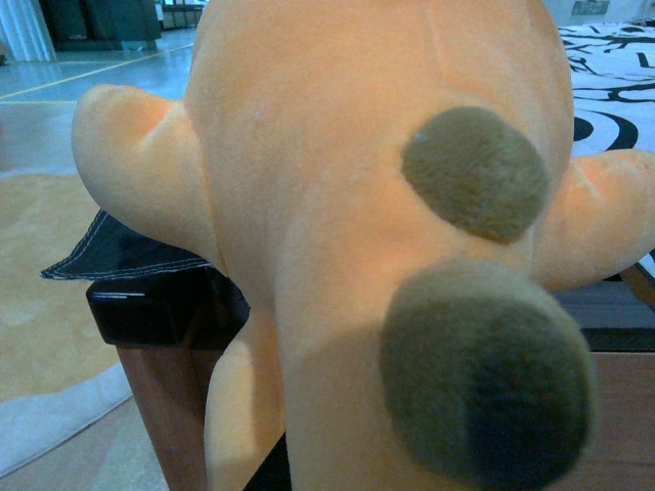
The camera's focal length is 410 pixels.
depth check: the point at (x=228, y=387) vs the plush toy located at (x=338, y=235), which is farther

The point at (x=228, y=387)

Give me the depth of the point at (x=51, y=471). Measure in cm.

Approximately 62.6cm

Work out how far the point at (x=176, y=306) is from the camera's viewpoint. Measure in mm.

Approximately 231mm

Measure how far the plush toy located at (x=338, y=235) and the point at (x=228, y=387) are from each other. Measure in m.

Approximately 0.070m

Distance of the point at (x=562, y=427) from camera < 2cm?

No

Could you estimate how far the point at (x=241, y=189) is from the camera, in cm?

Approximately 8.7cm

